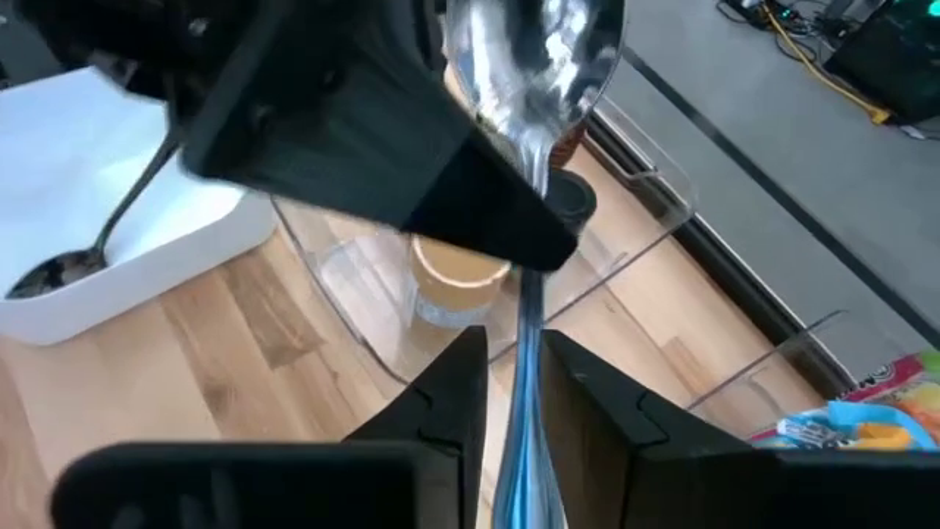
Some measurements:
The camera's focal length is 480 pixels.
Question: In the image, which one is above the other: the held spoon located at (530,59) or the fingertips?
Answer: the held spoon located at (530,59)

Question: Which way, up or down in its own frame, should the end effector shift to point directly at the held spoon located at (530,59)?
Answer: up

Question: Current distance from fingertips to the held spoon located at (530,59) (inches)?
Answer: 2.7

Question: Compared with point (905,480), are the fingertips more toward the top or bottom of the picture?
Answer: top

